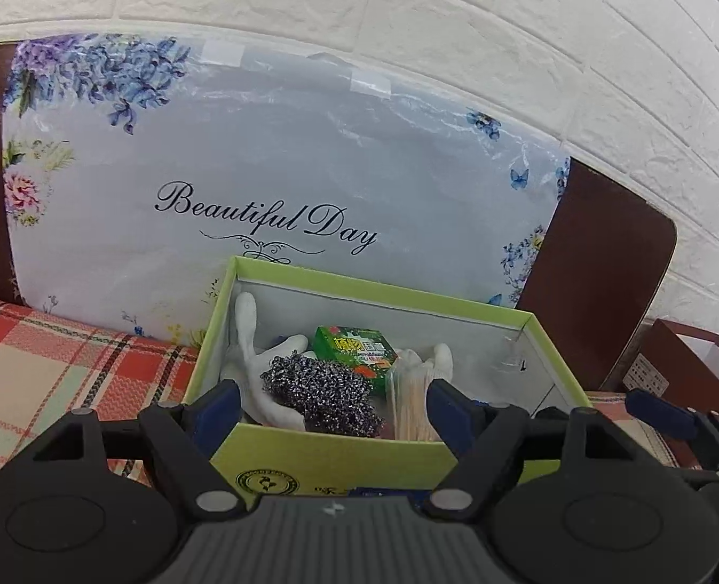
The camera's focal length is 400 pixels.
The Euclidean distance from the green box near (371, 302) to the spot at pixel (27, 255) measures 31.7 centimeters.
Relative to the camera, the spot at pixel (27, 255) sits at a depth of 26.5 centimeters.
Measured from the camera, the green box near (371, 302) is 32.6 centimeters away.
The image puts the spot at pixel (623, 519) at a depth of 4.7 centimeters.
The distance from the camera to the spot at pixel (212, 76) is 23.0 centimeters.
The front-to-back separation from the spot at pixel (76, 137) back to the spot at pixel (178, 271) is 7.2 centimeters.
Seen from the camera, the spot at pixel (259, 460) lies at a depth of 18.9 centimeters.
